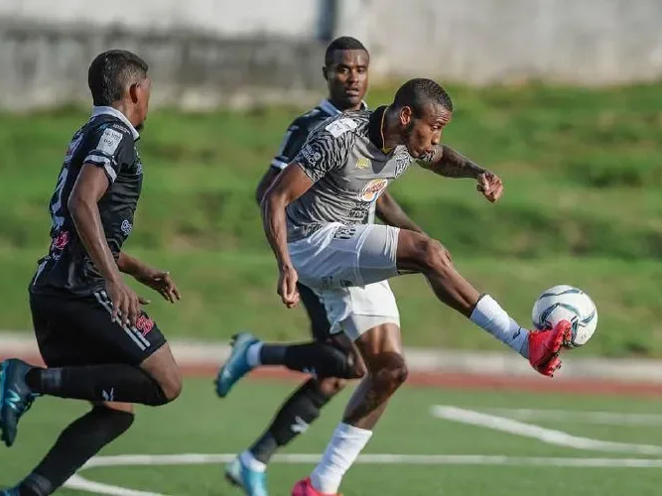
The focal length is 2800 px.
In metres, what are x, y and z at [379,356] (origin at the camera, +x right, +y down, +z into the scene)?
(0.27, 0.61, 15.84)

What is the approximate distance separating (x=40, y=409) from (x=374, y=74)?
30.7 meters

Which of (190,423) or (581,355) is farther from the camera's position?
(581,355)

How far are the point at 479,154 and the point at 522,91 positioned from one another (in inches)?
244

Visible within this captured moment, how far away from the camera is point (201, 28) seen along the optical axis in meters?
53.2

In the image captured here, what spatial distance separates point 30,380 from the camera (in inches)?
552

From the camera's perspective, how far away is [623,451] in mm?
20684

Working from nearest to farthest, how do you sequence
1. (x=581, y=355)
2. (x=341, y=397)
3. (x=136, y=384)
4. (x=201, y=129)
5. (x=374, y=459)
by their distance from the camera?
1. (x=136, y=384)
2. (x=374, y=459)
3. (x=341, y=397)
4. (x=581, y=355)
5. (x=201, y=129)

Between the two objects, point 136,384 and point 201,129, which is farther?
point 201,129

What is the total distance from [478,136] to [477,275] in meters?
12.5

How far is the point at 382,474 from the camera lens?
18374 millimetres

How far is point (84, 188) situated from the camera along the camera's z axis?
13.1 metres

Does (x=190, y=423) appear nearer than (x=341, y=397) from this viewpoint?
Yes

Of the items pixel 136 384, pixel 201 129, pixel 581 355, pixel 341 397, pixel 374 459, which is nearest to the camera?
pixel 136 384

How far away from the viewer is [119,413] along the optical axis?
47.8ft

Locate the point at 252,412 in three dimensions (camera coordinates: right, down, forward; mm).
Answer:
(-694, 1454, 24814)

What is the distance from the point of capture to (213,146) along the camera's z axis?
164 ft

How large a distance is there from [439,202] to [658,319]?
7.32m

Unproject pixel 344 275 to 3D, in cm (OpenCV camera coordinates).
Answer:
(8, 15, 1533)

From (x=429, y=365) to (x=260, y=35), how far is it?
20.9m

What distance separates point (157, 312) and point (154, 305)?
574 mm

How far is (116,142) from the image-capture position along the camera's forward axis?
44.3 feet

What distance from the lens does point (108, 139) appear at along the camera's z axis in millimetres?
13510
